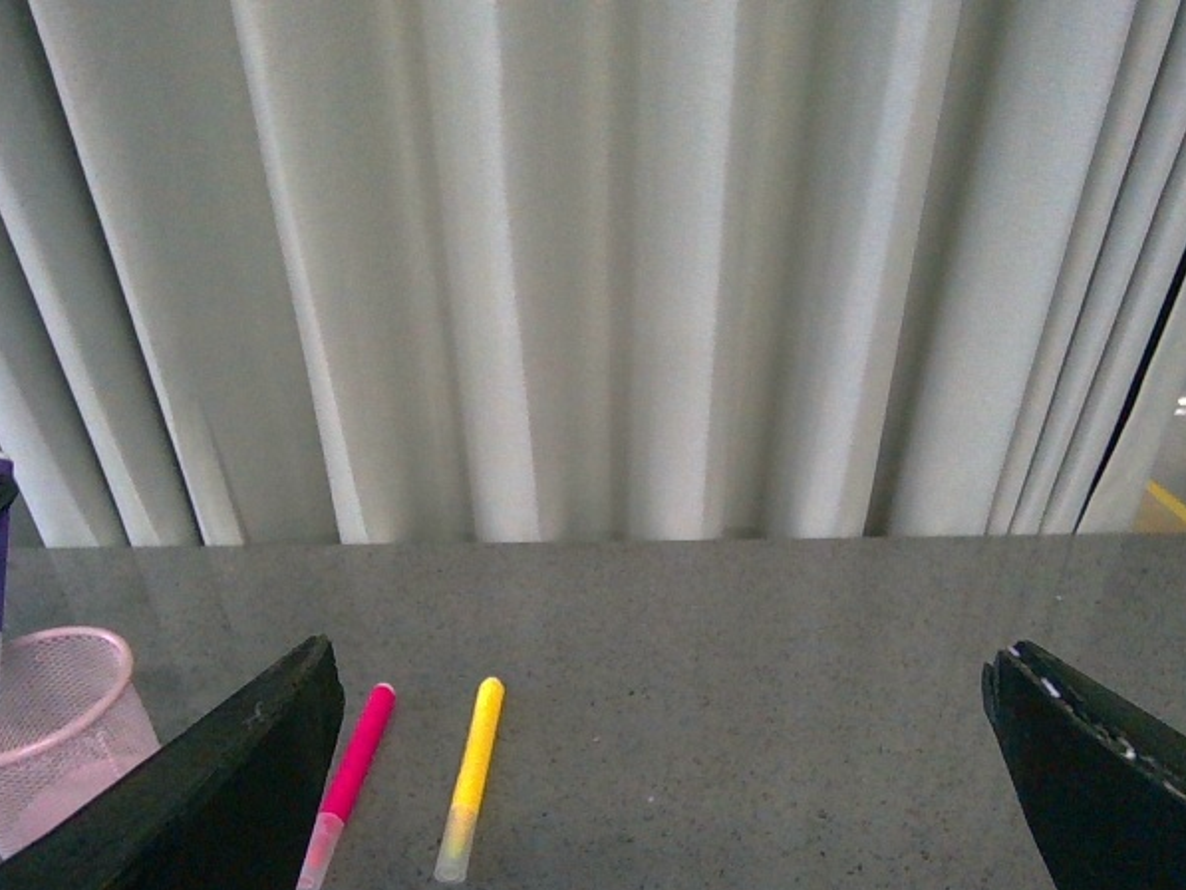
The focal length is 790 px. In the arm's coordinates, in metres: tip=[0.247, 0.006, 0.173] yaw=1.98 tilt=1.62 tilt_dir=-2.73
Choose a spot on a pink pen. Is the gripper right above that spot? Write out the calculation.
Pink pen: pixel (346, 785)
Going straight down, the gripper lands: below the image
Error right in the image ≈ -0.148 m
Error up in the image ≈ 0.228 m
Image right, in the arm's axes = (cos(yaw), sin(yaw)) = (cos(1.98), sin(1.98)) = (-0.398, 0.917)
Image up, in the arm's axes = (-sin(yaw), cos(yaw)) = (-0.917, -0.398)
Move = error right · image right + error up · image up = -0.148 · (-0.398, 0.917) + 0.228 · (-0.917, -0.398) = (-0.150, -0.226) m
Target = tip + move = (0.247, 0.006) + (-0.150, -0.226) = (0.097, -0.220) m
Distance to move = √((-0.150)² + (-0.226)²) = 0.271 m
Lined up (within 0.02 m)? 0.271 ≥ 0.02, so no
